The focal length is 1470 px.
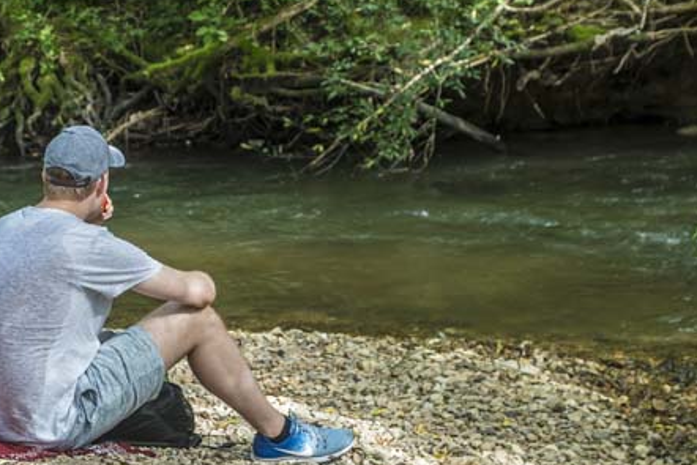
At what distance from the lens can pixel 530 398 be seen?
23.9 feet

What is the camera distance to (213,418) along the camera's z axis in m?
6.47

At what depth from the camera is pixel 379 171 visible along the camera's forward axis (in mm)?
13291

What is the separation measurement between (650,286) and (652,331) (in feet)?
3.34

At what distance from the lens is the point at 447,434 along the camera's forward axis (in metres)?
6.61

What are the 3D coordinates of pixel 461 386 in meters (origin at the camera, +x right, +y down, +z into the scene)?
(0.55, 0.76, 7.40)

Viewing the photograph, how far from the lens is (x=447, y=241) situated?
10761mm

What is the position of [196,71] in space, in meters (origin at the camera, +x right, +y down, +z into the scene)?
(-1.43, -1.51, 13.75)

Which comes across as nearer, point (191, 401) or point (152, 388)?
point (152, 388)

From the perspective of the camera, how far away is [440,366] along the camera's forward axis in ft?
25.5

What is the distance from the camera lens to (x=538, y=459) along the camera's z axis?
6.36 meters

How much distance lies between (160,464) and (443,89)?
27.7 ft

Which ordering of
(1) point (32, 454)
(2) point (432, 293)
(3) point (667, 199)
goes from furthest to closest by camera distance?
(3) point (667, 199) > (2) point (432, 293) > (1) point (32, 454)

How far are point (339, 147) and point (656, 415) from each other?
684 centimetres

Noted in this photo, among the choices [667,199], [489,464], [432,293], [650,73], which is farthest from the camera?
[650,73]

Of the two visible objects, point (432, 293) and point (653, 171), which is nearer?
point (432, 293)

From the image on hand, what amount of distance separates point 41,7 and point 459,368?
851cm

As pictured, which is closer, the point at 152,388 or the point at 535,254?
the point at 152,388

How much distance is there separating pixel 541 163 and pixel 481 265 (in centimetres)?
368

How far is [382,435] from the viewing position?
6442 mm

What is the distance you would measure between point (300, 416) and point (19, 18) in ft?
28.7

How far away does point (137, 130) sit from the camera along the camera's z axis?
46.7ft

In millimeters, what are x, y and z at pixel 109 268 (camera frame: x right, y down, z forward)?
(-829, 127, 5082)
